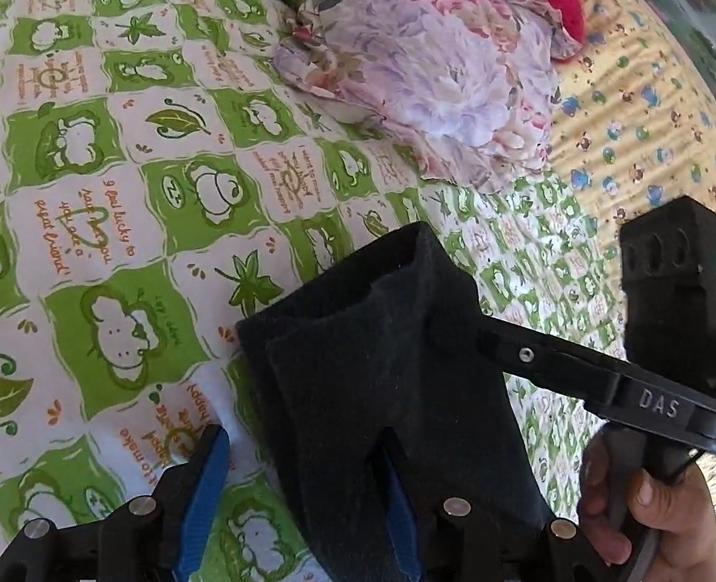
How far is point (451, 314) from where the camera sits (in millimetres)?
157

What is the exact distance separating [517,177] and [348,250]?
407 mm

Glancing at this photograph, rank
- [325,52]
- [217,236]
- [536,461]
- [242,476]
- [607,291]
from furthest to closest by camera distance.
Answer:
[607,291] → [536,461] → [325,52] → [217,236] → [242,476]

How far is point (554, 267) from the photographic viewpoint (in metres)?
0.501

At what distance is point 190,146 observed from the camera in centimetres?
13.6

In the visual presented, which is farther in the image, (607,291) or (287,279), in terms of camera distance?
(607,291)

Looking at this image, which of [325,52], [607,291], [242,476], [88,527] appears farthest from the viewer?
[607,291]

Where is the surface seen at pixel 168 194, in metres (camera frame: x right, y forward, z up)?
(-0.068, 0.122, 0.038)

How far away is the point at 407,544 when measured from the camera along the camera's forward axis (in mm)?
71

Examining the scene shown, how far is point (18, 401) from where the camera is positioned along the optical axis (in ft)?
0.221

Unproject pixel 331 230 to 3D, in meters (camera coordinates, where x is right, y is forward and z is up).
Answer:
(-0.012, 0.176, 0.029)

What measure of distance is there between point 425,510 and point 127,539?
0.066m

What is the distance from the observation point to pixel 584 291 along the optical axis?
0.513 metres

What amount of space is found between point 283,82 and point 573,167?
52.4 cm

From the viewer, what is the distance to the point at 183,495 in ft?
0.230

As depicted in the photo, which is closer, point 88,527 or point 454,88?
point 88,527

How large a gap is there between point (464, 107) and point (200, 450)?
0.376 metres

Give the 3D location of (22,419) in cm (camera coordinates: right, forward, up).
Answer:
(-9.1, 6.7, -3.3)

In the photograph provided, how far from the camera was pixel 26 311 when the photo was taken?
7.7 centimetres

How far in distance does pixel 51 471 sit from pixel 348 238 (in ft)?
0.523

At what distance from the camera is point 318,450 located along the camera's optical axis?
0.372 feet

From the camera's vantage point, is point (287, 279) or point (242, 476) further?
point (287, 279)

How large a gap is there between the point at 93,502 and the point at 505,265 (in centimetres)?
35.9
